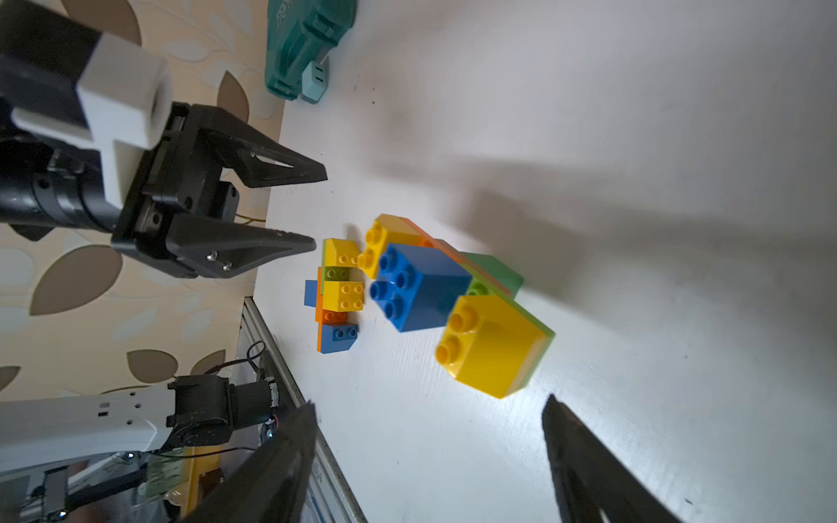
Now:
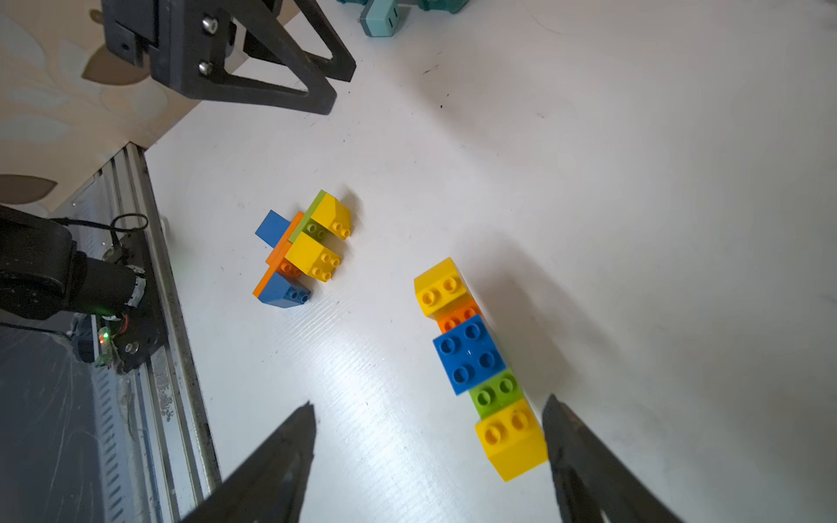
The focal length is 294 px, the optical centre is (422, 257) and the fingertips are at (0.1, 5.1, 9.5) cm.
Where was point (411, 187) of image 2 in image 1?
[381, 184]
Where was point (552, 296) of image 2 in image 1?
[526, 178]
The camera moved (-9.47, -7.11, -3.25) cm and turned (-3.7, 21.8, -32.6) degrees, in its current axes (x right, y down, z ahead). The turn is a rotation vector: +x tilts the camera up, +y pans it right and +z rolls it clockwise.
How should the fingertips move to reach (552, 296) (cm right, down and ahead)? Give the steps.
Same point in image 1: (526, 178)
Lens distortion: small
With the camera's turn undone = (526, 178) rotated by (3.7, -21.8, 32.6) degrees = (445, 200)
Disparity in x = 445 - 552 = -107 px
Pixels from centre = 445 - 422 = 23 px
Depth = (focal length · move right - pixels from centre · move ahead) / disparity = (294 · (-9.47) - 23 · (-3.25)) / (-107) = (-2784.18 - (-74.75)) / (-107) = -2709.43 / (-107) = 25.3 cm
Right of the camera ≈ 11.1 cm
Down from the camera ≈ 3.1 cm
Offset = (right, down, depth) - fingertips = (11.1, 3.1, 25.3) - (0.1, 5.1, 9.5) = (11.0, -2.0, 15.8) cm
Between the fingers? no
